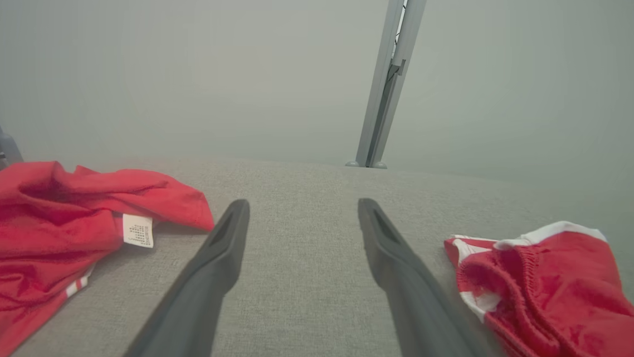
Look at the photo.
- Need depth of the surface at x=448, y=199 from the camera. Answer in cm. Answer in a sentence.
- Seen from the camera, the surface at x=448, y=199 lies at a depth of 38.0 centimeters.
- How far into the scene is the surface at x=52, y=326, counting from the camera (cm)? Answer in a sentence.
- Measured from the camera, the surface at x=52, y=326 is 17.8 centimeters away.
- How far does the surface at x=134, y=273 lie from the point of view of this shot (cm)? Answer in a sentence.
- From the lens, the surface at x=134, y=273 is about 22.0 centimeters away.
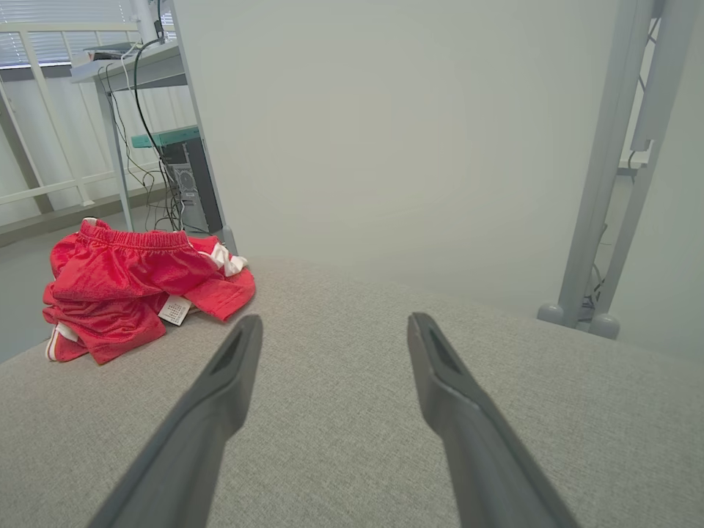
- Need depth of the surface at x=14, y=153 from the camera. Answer in cm. Answer in a sentence.
- Seen from the camera, the surface at x=14, y=153 lies at a depth of 207.0 centimeters.
- How far into the scene is the surface at x=53, y=388, counting from the camera (cm)? Answer in a sentence.
- Measured from the camera, the surface at x=53, y=388 is 31.6 centimeters away.
- How far does the surface at x=275, y=202 lie from the point of view of this shot (cm)? Answer in a sentence.
- From the lens, the surface at x=275, y=202 is about 98.5 centimeters away.
